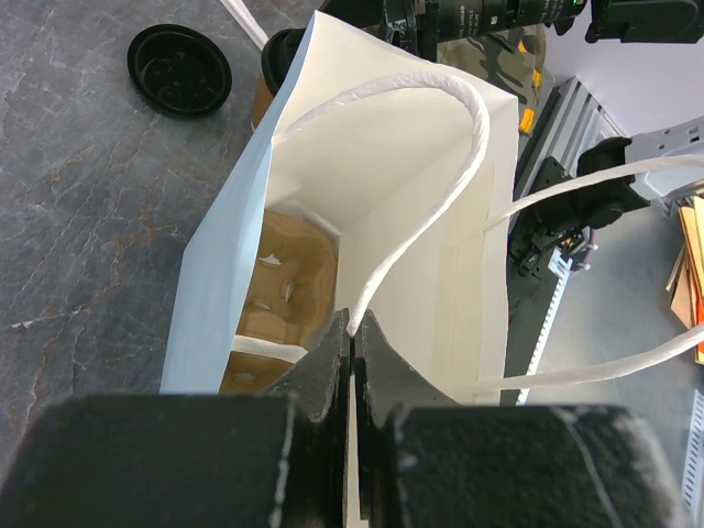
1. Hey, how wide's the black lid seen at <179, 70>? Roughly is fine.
about 0.09 m
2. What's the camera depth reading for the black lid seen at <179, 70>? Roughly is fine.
about 0.41 m
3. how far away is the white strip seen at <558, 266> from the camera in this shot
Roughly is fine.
about 0.62 m
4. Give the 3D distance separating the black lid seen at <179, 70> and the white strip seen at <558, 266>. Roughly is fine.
about 0.54 m
